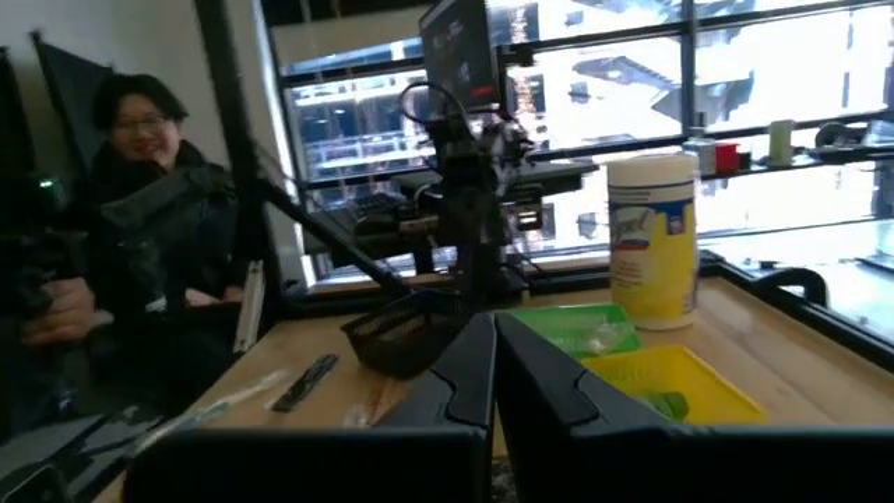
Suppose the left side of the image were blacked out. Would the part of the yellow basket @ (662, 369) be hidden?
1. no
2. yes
1
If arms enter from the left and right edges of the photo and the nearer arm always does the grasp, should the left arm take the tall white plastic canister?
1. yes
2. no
2
